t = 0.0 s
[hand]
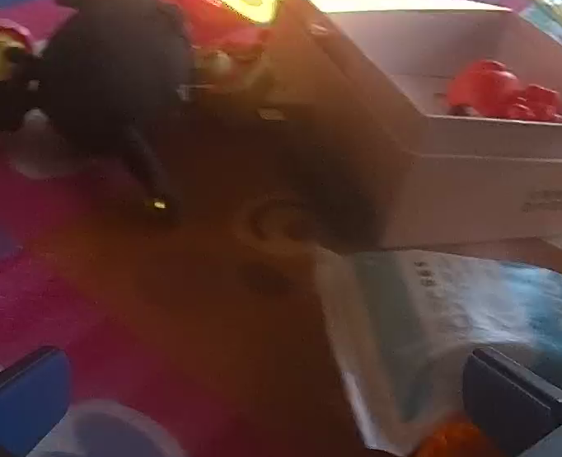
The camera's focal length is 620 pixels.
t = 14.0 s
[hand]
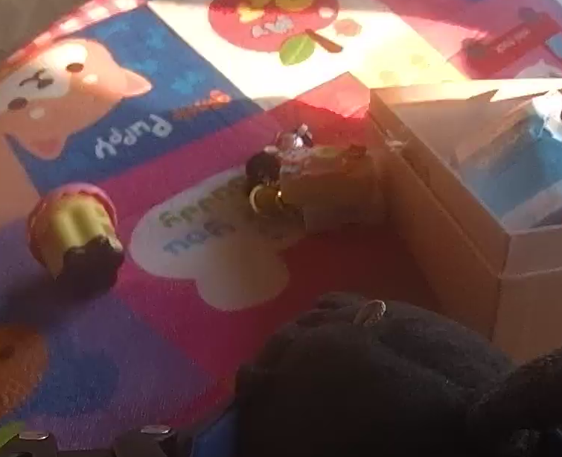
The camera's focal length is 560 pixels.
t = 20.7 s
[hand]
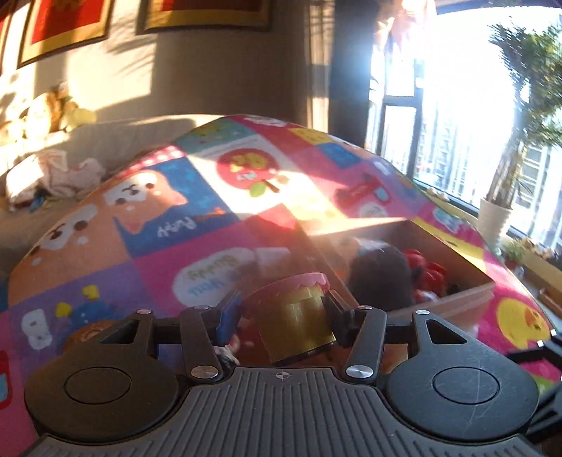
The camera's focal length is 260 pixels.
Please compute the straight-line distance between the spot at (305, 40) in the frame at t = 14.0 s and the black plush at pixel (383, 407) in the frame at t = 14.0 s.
17.7 inches
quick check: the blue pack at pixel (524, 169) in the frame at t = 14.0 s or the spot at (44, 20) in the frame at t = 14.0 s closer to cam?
the blue pack at pixel (524, 169) in the frame at t = 14.0 s
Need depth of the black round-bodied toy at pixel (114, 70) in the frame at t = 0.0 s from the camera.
10.6 inches
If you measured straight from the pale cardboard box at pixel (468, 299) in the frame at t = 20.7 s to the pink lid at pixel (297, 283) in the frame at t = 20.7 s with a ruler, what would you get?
8.0 inches
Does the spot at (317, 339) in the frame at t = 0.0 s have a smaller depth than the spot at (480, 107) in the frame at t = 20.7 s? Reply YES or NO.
YES
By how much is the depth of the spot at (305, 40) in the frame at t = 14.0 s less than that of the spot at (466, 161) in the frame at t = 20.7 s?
67.5 inches
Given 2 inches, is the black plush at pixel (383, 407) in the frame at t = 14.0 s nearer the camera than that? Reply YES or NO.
NO
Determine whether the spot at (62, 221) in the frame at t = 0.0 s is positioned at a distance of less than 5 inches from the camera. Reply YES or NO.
NO
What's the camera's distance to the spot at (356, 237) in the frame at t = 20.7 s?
14.9 inches
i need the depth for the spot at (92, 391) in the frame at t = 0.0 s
7.6 inches
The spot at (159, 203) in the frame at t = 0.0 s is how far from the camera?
10.5 inches
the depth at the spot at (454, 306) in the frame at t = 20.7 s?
8.2 inches
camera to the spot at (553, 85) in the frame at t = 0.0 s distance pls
16.1 inches
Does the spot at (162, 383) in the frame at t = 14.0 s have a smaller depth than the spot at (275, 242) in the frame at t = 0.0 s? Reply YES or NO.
YES
